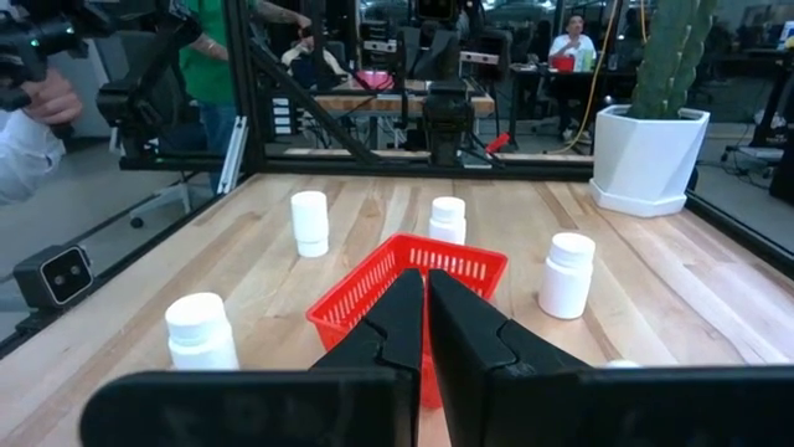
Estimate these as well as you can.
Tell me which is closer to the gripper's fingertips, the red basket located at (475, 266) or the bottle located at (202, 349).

The bottle.

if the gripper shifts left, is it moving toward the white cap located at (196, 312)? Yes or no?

Yes.

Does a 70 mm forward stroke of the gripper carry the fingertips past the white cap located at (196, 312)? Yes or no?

No.

